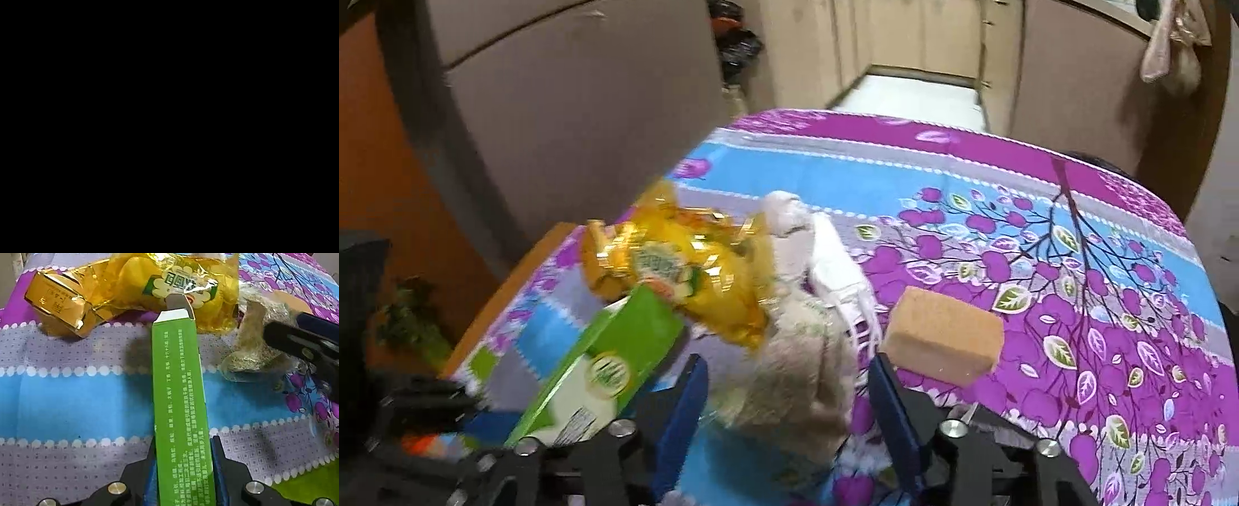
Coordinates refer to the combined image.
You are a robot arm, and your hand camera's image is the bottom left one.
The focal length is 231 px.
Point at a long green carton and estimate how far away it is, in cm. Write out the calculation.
Position in the image: (185, 442)
Edge pixels: (155, 448), (210, 443)
Apparent span = √((210 - 155)² + (448 - 443)²) = 55 px
Physical span ≈ 2.3 cm
Depth = focal length × physical span / apparent span = 231 × 2.3 / 55 = 9.7 cm
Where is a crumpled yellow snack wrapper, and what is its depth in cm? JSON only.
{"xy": [170, 289], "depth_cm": 13.5}
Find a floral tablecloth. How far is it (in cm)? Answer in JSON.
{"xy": [53, 397], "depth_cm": 13.0}
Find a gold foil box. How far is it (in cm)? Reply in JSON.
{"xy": [60, 304], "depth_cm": 12.9}
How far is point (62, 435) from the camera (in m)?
0.122
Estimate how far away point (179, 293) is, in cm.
13.7
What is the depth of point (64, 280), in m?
0.130
